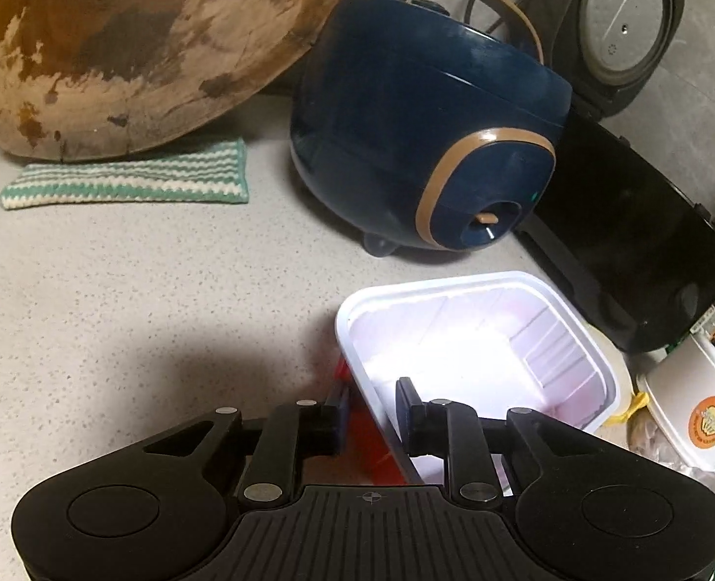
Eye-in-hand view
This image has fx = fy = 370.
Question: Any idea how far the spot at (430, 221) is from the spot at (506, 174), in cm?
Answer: approximately 5.9 cm

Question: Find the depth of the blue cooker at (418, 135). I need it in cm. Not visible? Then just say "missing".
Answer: approximately 19.7 cm

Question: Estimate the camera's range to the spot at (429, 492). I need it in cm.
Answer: approximately 6.0 cm

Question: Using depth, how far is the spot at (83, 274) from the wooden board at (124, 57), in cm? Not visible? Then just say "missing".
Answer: approximately 17.9 cm

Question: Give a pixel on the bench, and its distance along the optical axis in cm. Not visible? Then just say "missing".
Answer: (124, 287), 19.5 cm

